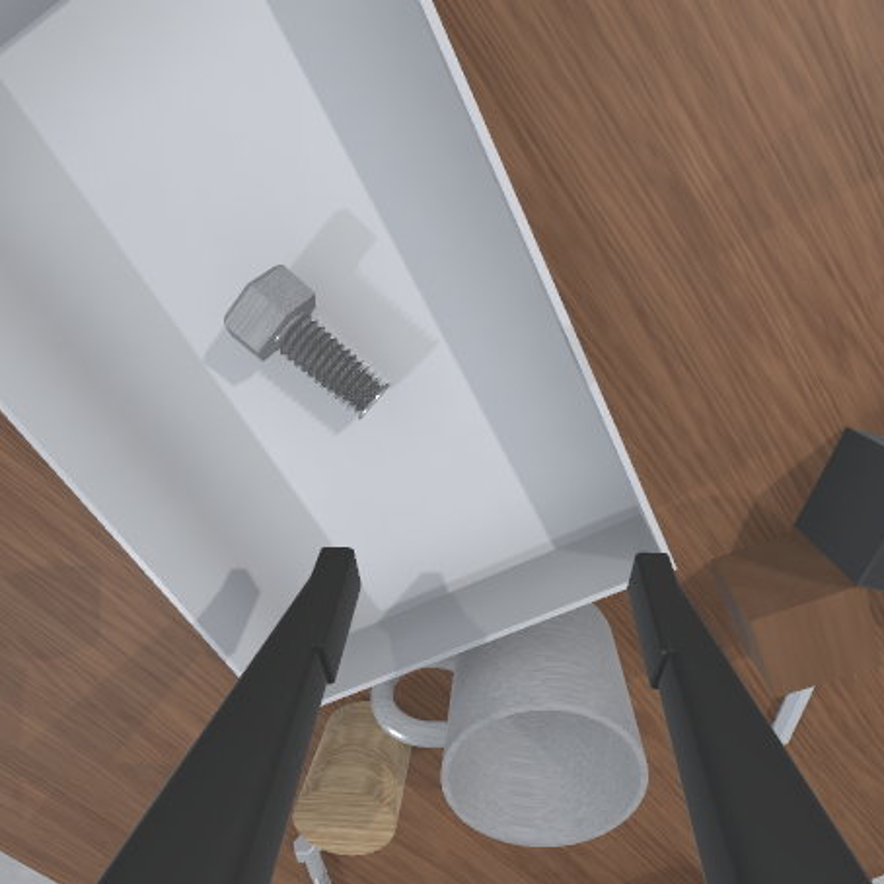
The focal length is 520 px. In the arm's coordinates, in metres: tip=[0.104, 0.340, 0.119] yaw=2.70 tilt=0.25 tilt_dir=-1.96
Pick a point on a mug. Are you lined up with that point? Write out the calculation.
Mug: at (534, 752)
Going straight down, the gripper lands at: (499, 452)
Gap right in the picture ≈ 0.021 m
Gap up in the picture ≈ -0.156 m
Picture right, in the arm's axes = (cos(yaw), sin(yaw)) = (cos(2.70), sin(2.70)) = (-0.904, 0.427)
Picture up, in the arm's axes = (-sin(yaw), cos(yaw)) = (-0.427, -0.904)
Move = gap right × picture right + gap up × picture up = 0.021 × (-0.904, 0.427) + (-0.156) × (-0.427, -0.904) = (0.048, 0.150) m
New position = tip + move = (0.104, 0.340) + (0.048, 0.150) = (0.152, 0.490) m
Distance to move = √(0.048² + 0.150²) = 0.157 m
Lined up (within 0.02 m)? 0.157 ≥ 0.02, so no
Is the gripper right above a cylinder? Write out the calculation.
Cylinder: at (353, 785)
Going straight down, the gripper lands at: (499, 452)
Gap right in the picture ≈ -0.069 m
Gap up in the picture ≈ -0.159 m
Picture right, in the arm's axes = (cos(yaw), sin(yaw)) = (cos(2.70), sin(2.70)) = (-0.904, 0.427)
Picture up, in the arm's axes = (-sin(yaw), cos(yaw)) = (-0.427, -0.904)
Move = gap right × picture right + gap up × picture up = -0.069 × (-0.904, 0.427) + (-0.159) × (-0.427, -0.904) = (0.130, 0.114) m
New position = tip + move = (0.104, 0.340) + (0.130, 0.114) = (0.234, 0.454) m
Distance to move = √(0.130² + 0.114²) = 0.173 m
Lined up (within 0.02 m)? 0.173 ≥ 0.02, so no
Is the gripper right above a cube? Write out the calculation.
Cube: at (797, 614)
Going straight down, the gripper lands at: (499, 452)
Gap right in the picture ≈ 0.125 m
Gap up in the picture ≈ -0.052 m
Picture right, in the arm's axes = (cos(yaw), sin(yaw)) = (cos(2.70), sin(2.70)) = (-0.904, 0.427)
Picture up, in the arm's axes = (-sin(yaw), cos(yaw)) = (-0.427, -0.904)
Move = gap right × picture right + gap up × picture up = 0.125 × (-0.904, 0.427) + (-0.052) × (-0.427, -0.904) = (-0.091, 0.100) m
New position = tip + move = (0.104, 0.340) + (-0.091, 0.100) = (0.013, 0.440) m
Distance to move = √((-0.091)² + 0.100²) = 0.135 m
Lined up (within 0.02 m)? 0.135 ≥ 0.02, so no
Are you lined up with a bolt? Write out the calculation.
Bolt: at (293, 331)
Going straight down, the gripper lands at: (499, 452)
Gap right in the picture ≈ -0.079 m
Gap up in the picture ≈ 0.057 m
Picture right, in the arm's axes = (cos(yaw), sin(yaw)) = (cos(2.70), sin(2.70)) = (-0.904, 0.427)
Picture up, in the arm's axes = (-sin(yaw), cos(yaw)) = (-0.427, -0.904)
Move = gap right × picture right + gap up × picture up = -0.079 × (-0.904, 0.427) + 0.057 × (-0.427, -0.904) = (0.047, -0.085) m
New position = tip + move = (0.104, 0.340) + (0.047, -0.085) = (0.151, 0.255) m
Distance to move = √(0.047² + (-0.085)²) = 0.097 m
Lined up (within 0.02 m)? 0.097 ≥ 0.02, so no
